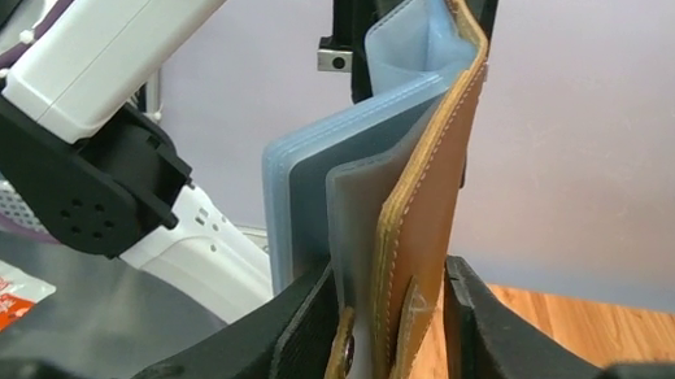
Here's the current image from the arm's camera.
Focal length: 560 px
Q: What's the depth to the brown leather cover seen at x=418, y=209, in cm?
A: 11.9 cm
Q: What left-right shift would put the TCP in line with the brown leather cover seen at x=418, y=209, in cm?
A: right 0.7 cm
